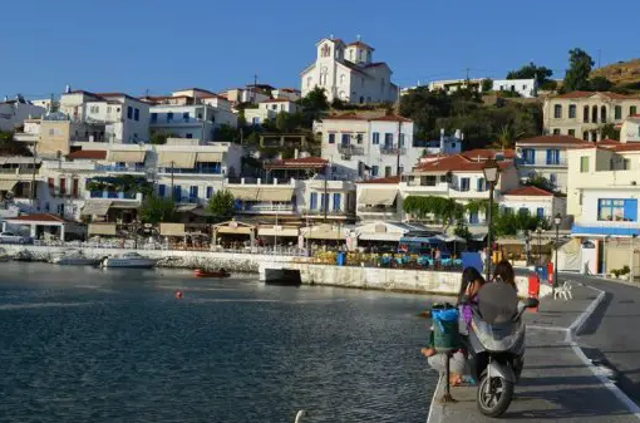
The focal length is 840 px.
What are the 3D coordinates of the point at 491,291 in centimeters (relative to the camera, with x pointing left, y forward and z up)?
(-197, 963, -93)

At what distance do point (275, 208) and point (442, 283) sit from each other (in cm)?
3007

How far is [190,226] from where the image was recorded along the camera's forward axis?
263 ft

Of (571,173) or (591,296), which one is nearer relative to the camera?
(591,296)

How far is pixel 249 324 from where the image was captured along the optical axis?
3252 cm

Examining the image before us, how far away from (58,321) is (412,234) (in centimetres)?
3187

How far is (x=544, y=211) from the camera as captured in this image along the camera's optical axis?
6625 centimetres

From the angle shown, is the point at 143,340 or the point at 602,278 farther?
the point at 602,278

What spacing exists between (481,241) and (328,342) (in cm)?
4113

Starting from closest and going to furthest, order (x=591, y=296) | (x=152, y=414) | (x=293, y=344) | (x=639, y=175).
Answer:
1. (x=152, y=414)
2. (x=293, y=344)
3. (x=591, y=296)
4. (x=639, y=175)

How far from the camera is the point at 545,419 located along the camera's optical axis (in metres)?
9.60

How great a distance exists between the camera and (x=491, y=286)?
381 inches

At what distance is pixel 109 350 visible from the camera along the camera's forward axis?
81.5 ft

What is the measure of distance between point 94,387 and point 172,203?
62598 mm

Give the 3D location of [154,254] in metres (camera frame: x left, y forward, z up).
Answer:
(14.29, 73.55, -3.71)

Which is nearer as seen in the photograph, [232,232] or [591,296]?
[591,296]

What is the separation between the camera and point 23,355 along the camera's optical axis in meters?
23.6

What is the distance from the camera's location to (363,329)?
100ft

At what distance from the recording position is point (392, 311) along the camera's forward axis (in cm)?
3854

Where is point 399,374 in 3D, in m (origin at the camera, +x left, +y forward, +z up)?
(-1.89, 19.82, -3.87)

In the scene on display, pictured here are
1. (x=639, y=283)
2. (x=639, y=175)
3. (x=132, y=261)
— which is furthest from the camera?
(x=132, y=261)

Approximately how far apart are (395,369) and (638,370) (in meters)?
7.43

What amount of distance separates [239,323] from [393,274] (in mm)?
21504
